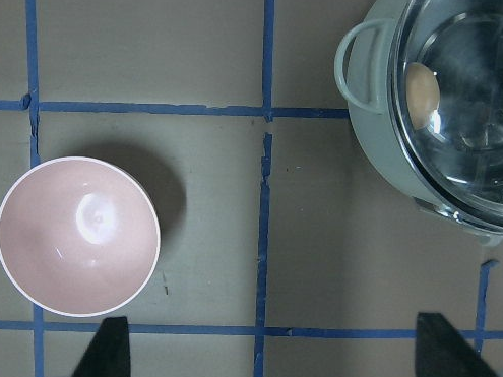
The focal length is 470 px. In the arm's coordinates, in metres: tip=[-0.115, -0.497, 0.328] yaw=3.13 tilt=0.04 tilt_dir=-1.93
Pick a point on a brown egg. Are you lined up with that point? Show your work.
Brown egg: pixel (423, 89)
Going straight down, the gripper lands at: (242, 190)
Gap right in the picture ≈ 0.154 m
Gap up in the picture ≈ 0.096 m
Picture right, in the arm's axes = (cos(yaw), sin(yaw)) = (cos(3.13), sin(3.13)) = (-1.000, 0.012)
Picture up, in the arm's axes = (-sin(yaw), cos(yaw)) = (-0.012, -1.000)
Move = gap right · picture right + gap up · picture up = 0.154 · (-1.000, 0.012) + 0.096 · (-0.012, -1.000) = (-0.155, -0.094) m
New position = tip + move = (-0.115, -0.497) + (-0.155, -0.094) = (-0.270, -0.591) m
Distance to move = √((-0.155)² + (-0.094)²) = 0.181 m
Lined up (within 0.02 m)? 0.181 ≥ 0.02, so no
